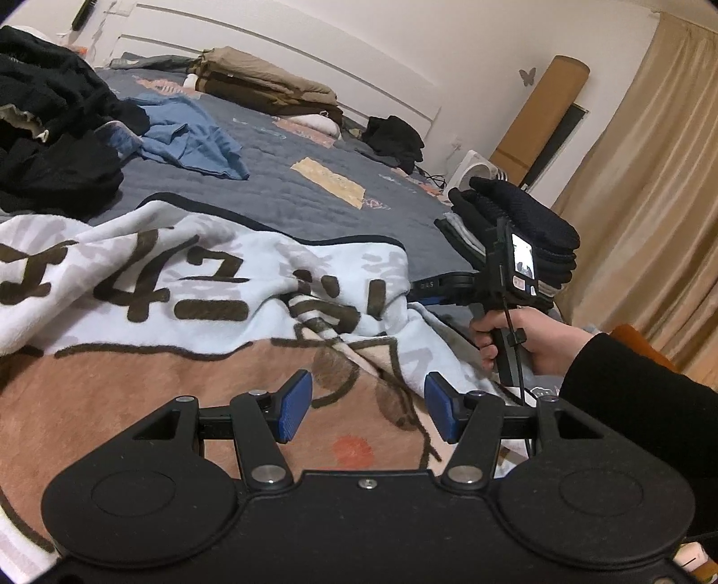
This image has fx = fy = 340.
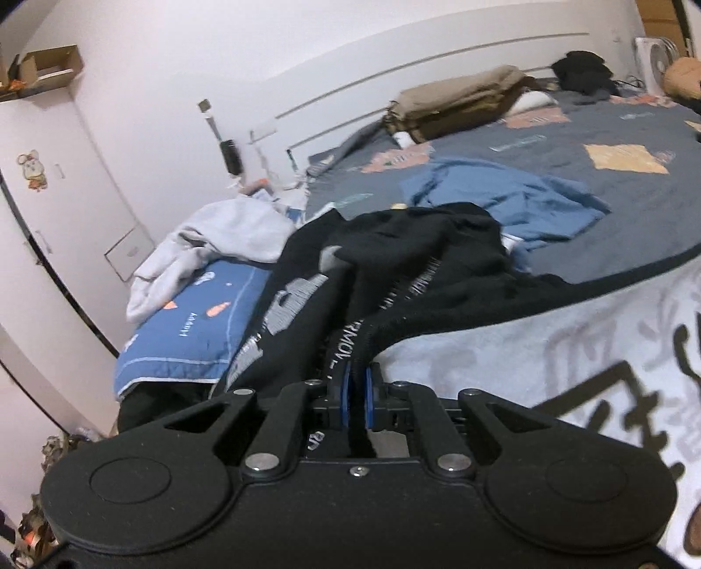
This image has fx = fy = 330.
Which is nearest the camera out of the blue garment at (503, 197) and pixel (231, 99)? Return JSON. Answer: {"answer": "blue garment at (503, 197)"}
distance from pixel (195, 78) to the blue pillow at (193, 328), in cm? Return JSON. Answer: {"answer_cm": 143}
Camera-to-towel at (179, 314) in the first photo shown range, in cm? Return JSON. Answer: {"answer_cm": 23}
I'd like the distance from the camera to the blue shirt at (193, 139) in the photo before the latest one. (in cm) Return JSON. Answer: {"answer_cm": 49}
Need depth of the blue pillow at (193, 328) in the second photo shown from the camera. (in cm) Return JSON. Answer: {"answer_cm": 57}
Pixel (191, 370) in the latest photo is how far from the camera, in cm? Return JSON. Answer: {"answer_cm": 53}
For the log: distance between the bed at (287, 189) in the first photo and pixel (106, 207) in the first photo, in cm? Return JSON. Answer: {"answer_cm": 37}
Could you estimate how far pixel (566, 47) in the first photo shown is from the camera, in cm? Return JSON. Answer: {"answer_cm": 150}
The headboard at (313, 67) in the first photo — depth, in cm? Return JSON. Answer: {"answer_cm": 130}
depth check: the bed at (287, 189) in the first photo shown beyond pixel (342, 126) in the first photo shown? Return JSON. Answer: {"answer": false}
